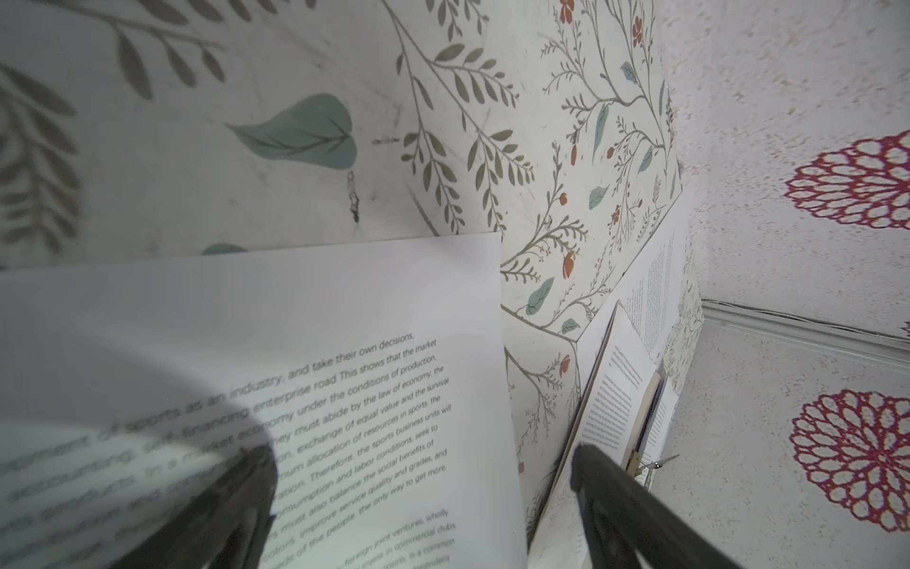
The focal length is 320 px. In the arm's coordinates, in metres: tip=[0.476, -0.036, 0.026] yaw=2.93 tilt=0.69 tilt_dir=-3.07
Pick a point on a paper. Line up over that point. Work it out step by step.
Paper: at (330, 352)
Spot straight below the gripper: (368, 403)
Offset right in the image ≈ -0.013 m
Offset up in the image ≈ 0.025 m
Image right, in the arm's axes = (cos(yaw), sin(yaw)) = (cos(2.93), sin(2.93)) = (-0.978, 0.210)
Image up, in the arm's axes = (-sin(yaw), cos(yaw)) = (-0.210, -0.978)
Move = offset right × image right + offset up × image up = -0.013 × (-0.978, 0.210) + 0.025 × (-0.210, -0.978) = (0.007, -0.027) m
New position = tip + move = (0.476, -0.036) + (0.007, -0.027) = (0.483, -0.063) m
Length of the move = √(0.007² + (-0.027)²) = 0.028 m
Lined up to begin with (within 0.02 m)? 0.028 ≥ 0.02, so no
